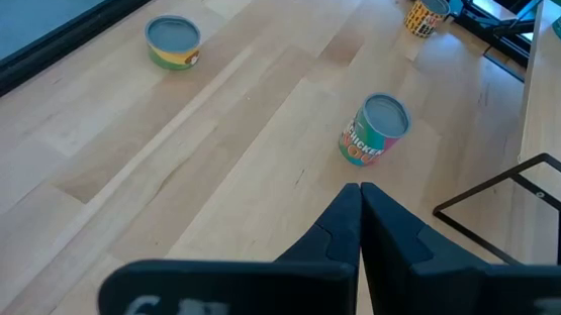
Q: Compute the lateral displacement of the red-labelled can from the center of the fingertips. No need to be exact. Write numbers in words.
A: right: five centimetres
Q: Project the fingertip-to-red-labelled can vector onto the approach axis: how long is it? No need to be exact. Write numbers in words.
A: twenty-seven centimetres
